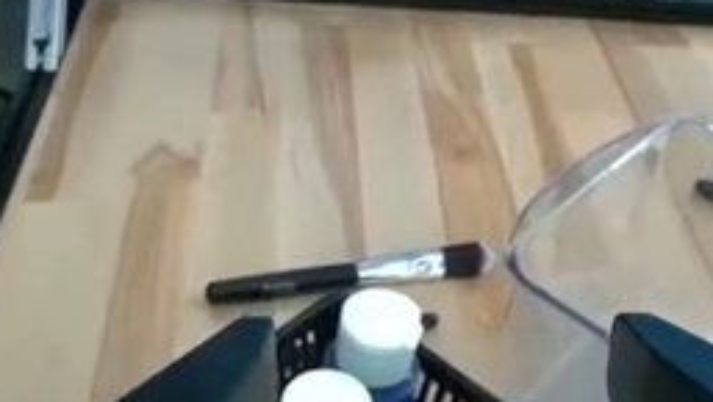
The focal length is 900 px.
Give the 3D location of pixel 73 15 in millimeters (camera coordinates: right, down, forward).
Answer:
(-193, -127, 626)

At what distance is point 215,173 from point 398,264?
124 mm

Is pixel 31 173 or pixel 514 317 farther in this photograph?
pixel 31 173

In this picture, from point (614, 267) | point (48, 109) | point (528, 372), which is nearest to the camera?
point (528, 372)

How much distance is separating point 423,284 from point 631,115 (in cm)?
22.6

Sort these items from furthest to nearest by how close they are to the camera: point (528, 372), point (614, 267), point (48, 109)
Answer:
point (48, 109), point (614, 267), point (528, 372)

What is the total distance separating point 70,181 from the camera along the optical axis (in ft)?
1.61

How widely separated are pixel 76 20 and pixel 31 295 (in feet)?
0.86

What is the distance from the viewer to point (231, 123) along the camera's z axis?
21.54 inches

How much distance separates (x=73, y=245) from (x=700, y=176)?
0.36 metres

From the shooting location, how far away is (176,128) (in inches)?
21.15

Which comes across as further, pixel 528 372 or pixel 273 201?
pixel 273 201

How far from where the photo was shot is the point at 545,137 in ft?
1.85

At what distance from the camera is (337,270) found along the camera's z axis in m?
0.45

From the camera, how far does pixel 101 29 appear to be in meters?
0.62

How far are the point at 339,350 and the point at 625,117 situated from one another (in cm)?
35.8

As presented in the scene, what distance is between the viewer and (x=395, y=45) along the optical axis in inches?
25.04

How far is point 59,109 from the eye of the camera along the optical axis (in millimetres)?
542

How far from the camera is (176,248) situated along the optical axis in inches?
18.05

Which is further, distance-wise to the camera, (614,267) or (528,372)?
(614,267)

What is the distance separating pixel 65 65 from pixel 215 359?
1.729ft

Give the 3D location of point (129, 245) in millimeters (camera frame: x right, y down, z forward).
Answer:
(-114, 22, 457)

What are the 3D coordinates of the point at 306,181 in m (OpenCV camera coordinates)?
(-0.028, -0.011, 0.510)
